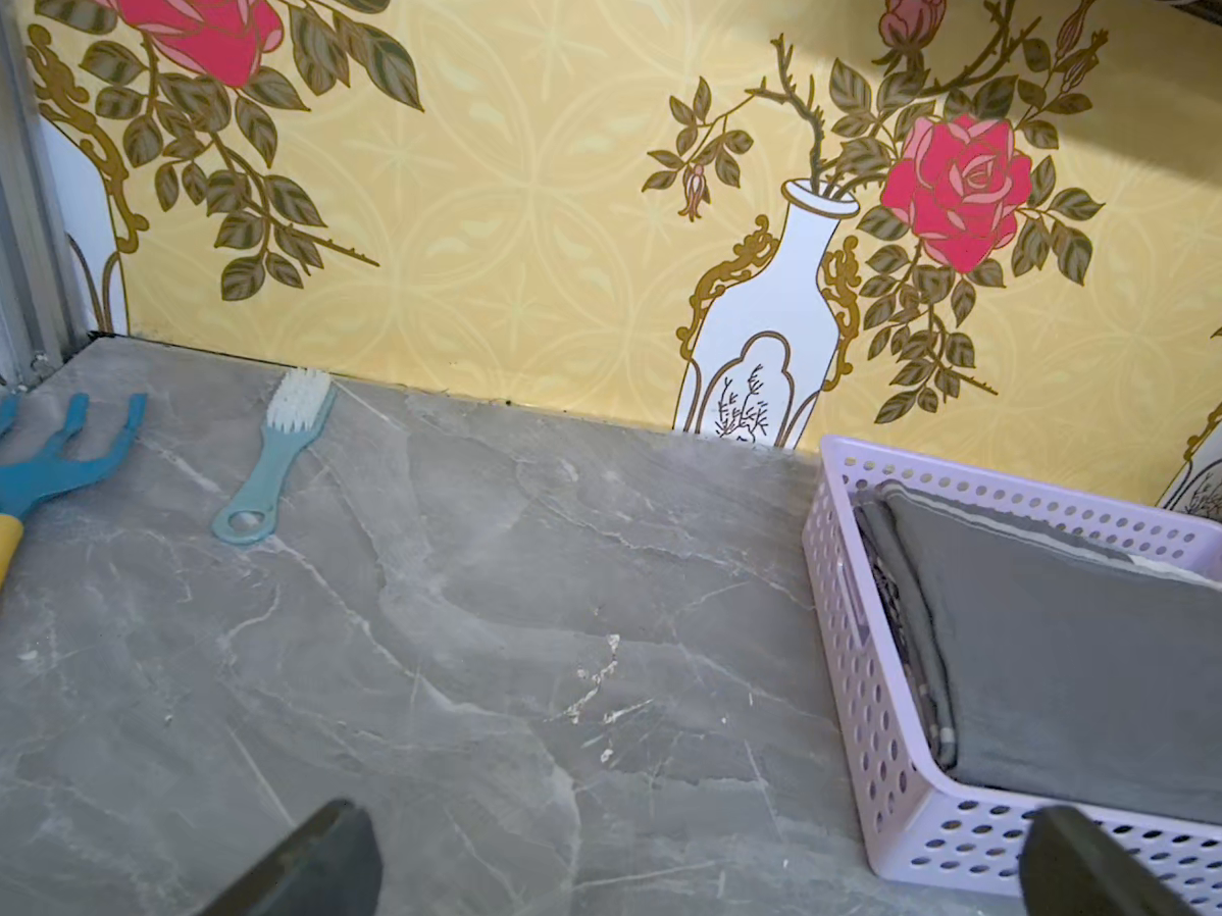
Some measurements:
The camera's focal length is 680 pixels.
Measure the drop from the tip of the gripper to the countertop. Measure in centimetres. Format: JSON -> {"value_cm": 21.0}
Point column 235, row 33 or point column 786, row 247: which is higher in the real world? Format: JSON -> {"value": "point column 235, row 33"}
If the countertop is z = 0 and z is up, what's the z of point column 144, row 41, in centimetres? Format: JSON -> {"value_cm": 18.7}
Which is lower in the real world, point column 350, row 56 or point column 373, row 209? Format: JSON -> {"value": "point column 373, row 209"}
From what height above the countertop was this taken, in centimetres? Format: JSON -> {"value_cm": 30.1}
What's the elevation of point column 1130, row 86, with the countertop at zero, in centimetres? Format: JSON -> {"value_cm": 32.1}
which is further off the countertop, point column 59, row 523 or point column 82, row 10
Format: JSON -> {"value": "point column 82, row 10"}
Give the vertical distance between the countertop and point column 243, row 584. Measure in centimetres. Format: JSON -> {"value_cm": 0.0}
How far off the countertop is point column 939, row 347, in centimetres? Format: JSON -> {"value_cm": 10.1}
